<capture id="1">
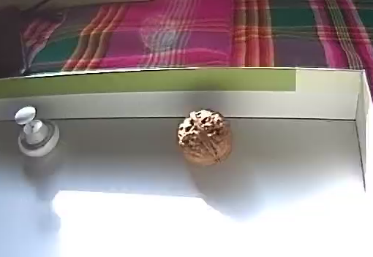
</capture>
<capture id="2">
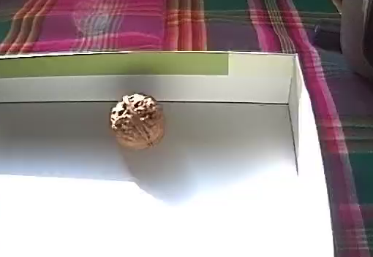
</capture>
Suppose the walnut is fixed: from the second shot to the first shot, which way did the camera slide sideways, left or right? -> Left.
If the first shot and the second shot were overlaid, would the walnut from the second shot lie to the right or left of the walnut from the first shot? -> Left.
